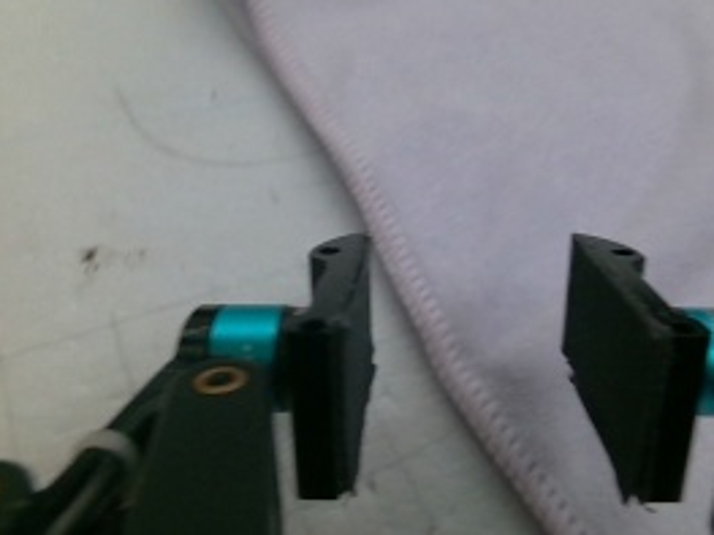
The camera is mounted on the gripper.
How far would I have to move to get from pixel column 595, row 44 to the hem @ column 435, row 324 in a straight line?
~0.144 m
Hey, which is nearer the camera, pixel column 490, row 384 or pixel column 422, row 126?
pixel column 490, row 384
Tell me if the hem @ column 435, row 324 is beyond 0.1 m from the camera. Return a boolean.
true
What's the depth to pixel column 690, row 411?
~0.069 m
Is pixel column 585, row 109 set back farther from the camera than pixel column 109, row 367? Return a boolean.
true
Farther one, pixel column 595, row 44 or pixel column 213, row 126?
pixel column 595, row 44
